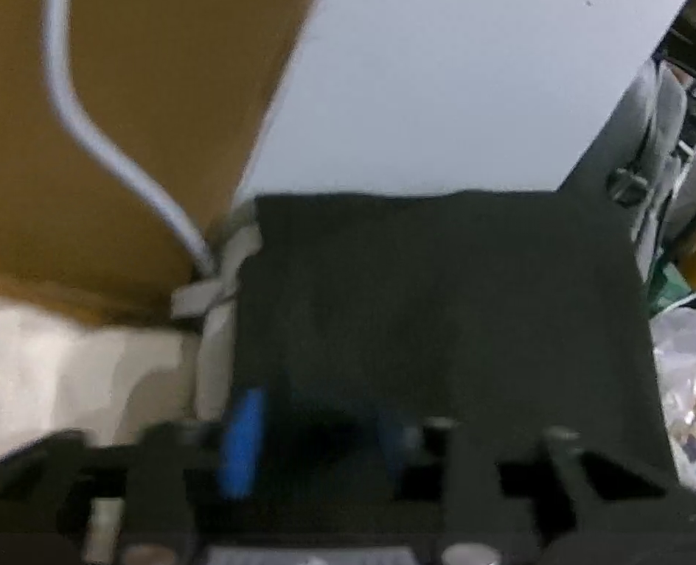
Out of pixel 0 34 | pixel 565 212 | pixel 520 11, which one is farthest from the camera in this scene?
pixel 565 212

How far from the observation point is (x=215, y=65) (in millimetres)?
256

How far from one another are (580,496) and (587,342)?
0.696 ft

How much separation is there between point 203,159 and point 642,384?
0.270 meters

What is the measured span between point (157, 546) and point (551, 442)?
6.8 cm

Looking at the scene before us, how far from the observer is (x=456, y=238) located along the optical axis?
0.894ft

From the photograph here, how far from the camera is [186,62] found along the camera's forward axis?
25.3 cm

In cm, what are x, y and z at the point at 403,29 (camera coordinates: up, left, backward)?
(13.5, -3.1, -27.2)

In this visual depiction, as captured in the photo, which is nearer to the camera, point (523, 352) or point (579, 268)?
point (523, 352)

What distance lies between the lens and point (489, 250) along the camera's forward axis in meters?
0.276

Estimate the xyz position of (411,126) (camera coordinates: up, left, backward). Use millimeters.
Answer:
(90, -38, -311)

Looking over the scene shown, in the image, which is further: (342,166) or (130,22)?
(342,166)

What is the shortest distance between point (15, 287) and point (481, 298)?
259 millimetres

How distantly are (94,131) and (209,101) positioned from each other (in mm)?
62

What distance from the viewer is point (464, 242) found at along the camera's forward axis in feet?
0.894

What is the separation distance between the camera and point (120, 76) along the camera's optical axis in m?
0.250

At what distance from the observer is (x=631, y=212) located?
0.368 m

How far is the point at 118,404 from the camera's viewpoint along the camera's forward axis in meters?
0.253

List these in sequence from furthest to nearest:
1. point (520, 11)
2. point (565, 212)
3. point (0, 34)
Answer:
point (565, 212), point (520, 11), point (0, 34)

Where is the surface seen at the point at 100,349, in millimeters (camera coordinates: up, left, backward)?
(-36, 128, -265)

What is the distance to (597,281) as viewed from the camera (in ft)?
0.963

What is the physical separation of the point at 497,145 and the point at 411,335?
15.8 cm

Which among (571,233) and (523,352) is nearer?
(523,352)
